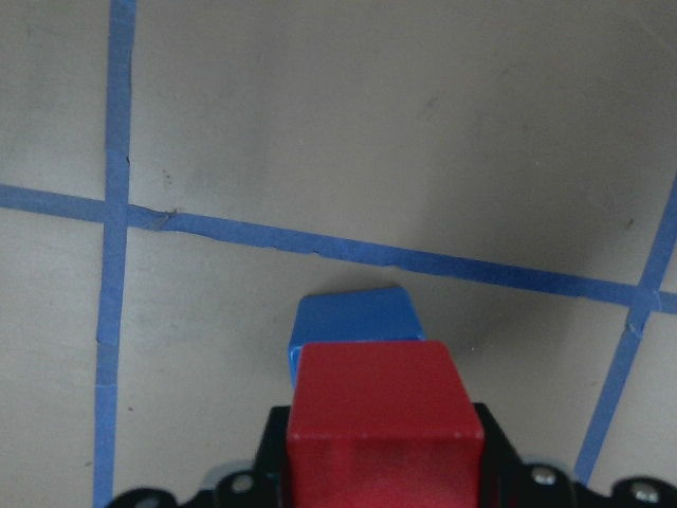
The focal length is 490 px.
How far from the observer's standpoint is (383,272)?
0.712 feet

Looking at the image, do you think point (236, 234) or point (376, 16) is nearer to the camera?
point (376, 16)

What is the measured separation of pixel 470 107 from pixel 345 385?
123mm

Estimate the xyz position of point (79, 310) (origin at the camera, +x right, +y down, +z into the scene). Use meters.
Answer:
(-0.118, 0.025, 0.223)

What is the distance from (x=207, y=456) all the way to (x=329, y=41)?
7.91 inches

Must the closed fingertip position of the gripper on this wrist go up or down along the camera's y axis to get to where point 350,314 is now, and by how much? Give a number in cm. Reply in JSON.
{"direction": "up", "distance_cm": 3.4}

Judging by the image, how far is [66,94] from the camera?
19.6cm

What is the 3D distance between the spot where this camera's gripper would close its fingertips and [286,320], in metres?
0.078

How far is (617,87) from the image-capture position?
19.5 cm

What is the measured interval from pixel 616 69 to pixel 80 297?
24.6cm

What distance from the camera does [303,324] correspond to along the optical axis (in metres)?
0.192

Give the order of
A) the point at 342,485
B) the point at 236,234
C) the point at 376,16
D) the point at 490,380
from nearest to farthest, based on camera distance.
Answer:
the point at 342,485 → the point at 376,16 → the point at 236,234 → the point at 490,380

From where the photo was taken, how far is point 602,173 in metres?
0.205

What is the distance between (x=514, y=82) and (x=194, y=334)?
17.5cm

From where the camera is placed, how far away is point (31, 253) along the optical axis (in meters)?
0.215

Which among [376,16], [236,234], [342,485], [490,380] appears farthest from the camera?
[490,380]

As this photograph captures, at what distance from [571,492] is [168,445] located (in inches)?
7.78

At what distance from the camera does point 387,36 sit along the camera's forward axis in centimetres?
19.0

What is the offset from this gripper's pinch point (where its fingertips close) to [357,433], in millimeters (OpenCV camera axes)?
(-8, -14, -41)

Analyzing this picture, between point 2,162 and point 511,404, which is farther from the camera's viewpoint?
point 511,404

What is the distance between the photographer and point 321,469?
0.398ft

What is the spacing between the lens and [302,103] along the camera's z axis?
0.646 feet

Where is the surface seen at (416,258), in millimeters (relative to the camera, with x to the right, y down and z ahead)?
(33, 1, 215)

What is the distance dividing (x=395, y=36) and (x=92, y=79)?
121 millimetres

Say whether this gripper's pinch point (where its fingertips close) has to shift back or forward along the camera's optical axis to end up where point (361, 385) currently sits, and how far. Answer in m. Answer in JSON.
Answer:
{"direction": "back", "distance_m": 0.021}

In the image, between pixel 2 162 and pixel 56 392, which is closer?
pixel 2 162

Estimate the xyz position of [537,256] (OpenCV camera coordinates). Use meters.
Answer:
(0.087, 0.000, 0.215)
